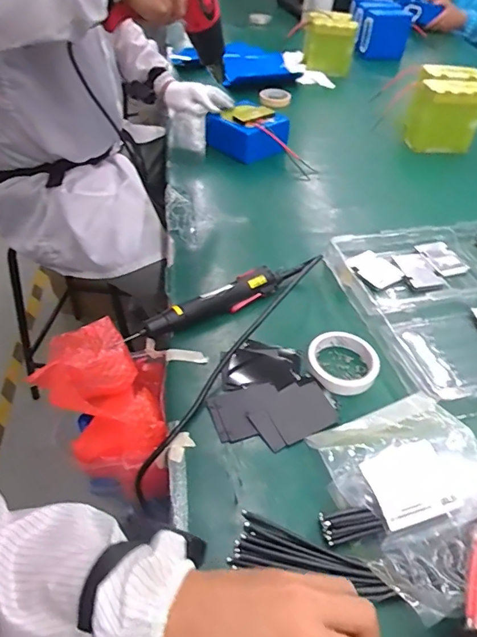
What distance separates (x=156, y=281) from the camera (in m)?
0.858

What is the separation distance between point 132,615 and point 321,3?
1929 millimetres

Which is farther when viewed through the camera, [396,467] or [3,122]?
[3,122]

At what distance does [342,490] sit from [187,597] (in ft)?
0.747

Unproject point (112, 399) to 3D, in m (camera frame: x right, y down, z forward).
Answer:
(-0.166, 0.107, 0.590)

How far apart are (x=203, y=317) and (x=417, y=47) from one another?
5.505ft

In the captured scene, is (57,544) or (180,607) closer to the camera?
(180,607)

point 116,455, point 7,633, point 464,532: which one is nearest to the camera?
point 7,633

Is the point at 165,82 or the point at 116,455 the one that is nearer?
the point at 116,455

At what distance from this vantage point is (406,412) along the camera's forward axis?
53.4 centimetres

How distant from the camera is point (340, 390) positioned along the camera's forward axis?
0.572m

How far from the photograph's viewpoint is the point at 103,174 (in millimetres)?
895

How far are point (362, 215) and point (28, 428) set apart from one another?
1.053m

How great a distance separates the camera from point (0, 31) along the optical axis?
503mm

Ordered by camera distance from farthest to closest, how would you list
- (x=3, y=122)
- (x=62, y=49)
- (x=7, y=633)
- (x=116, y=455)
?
(x=3, y=122), (x=62, y=49), (x=116, y=455), (x=7, y=633)

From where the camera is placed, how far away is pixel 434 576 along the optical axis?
1.329 feet

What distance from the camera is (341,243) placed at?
75.5 centimetres

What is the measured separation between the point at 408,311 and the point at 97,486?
50.6 centimetres

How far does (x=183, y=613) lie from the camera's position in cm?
28.2

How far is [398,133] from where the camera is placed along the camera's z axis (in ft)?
3.527

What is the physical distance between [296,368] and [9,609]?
0.389 meters

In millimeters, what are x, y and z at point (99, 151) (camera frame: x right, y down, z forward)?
(-290, -350, 936)

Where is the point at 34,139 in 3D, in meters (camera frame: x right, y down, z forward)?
(-0.386, -0.337, 0.845)
